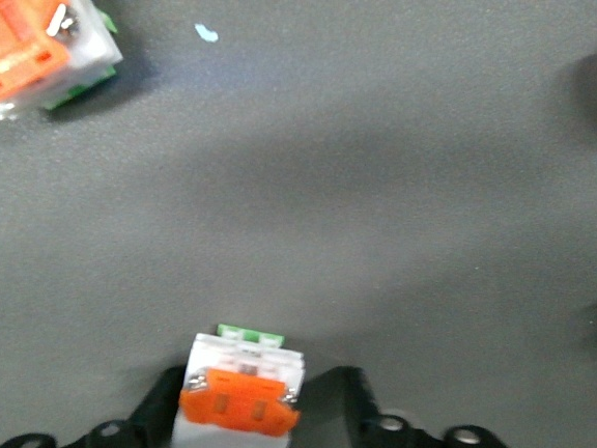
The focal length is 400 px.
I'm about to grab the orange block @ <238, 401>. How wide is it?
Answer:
0.018 metres
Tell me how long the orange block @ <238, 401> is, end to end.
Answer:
0.035 metres
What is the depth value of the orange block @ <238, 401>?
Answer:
0.123 metres
